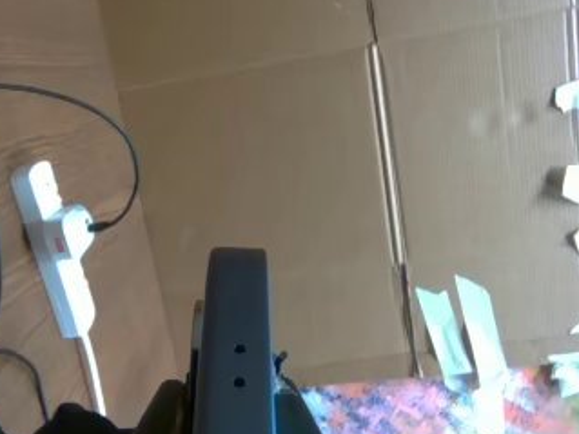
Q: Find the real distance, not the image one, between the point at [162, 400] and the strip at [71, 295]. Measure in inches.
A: 24.1 inches
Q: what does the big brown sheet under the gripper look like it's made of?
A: corrugated cardboard
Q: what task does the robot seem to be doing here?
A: The task isn't clear; the gripper is just over a cardboard sheet with pieces of tape on it.
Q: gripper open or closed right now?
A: can't tell from this view
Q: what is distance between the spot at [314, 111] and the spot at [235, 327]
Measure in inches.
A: 36.7 inches
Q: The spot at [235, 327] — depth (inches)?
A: 3.5 inches
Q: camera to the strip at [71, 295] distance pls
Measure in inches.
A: 25.4 inches
